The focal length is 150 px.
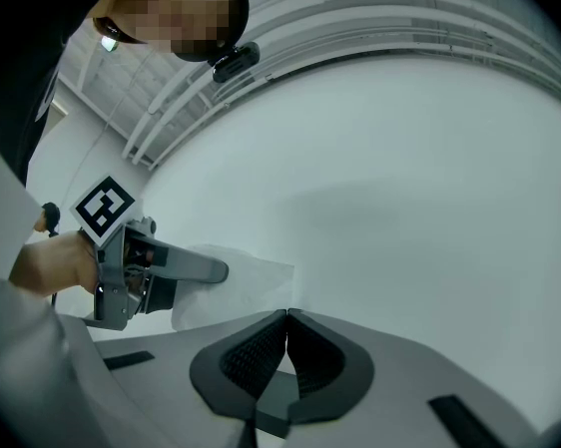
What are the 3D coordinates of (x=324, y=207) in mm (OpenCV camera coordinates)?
(71, -28, 235)

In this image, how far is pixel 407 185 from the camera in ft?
0.607

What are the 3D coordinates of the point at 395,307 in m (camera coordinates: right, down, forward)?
(0.129, 0.094, 0.129)

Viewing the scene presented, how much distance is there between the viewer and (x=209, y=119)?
1.160 m

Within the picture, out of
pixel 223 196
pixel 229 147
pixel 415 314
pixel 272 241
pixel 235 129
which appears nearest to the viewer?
pixel 415 314

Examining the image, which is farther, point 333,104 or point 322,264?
point 333,104

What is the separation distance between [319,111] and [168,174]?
1118 mm

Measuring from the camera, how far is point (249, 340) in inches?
2.50

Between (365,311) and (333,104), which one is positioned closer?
(365,311)

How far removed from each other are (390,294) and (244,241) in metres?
0.245

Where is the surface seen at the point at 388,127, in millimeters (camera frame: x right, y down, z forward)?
(237, -219, 257)

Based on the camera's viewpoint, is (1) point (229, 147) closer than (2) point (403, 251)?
No

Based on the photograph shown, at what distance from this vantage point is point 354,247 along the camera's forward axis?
0.184 metres

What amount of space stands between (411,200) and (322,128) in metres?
0.292

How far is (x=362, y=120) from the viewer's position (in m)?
0.304

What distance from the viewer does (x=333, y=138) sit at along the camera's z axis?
312 mm

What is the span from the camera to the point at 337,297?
165 mm

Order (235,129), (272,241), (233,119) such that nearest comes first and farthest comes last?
(272,241) < (235,129) < (233,119)

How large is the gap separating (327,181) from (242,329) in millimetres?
253

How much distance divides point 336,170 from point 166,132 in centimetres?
192.8

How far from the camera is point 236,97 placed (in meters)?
0.969

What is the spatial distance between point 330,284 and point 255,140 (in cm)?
50.7

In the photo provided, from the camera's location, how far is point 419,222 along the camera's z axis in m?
0.156
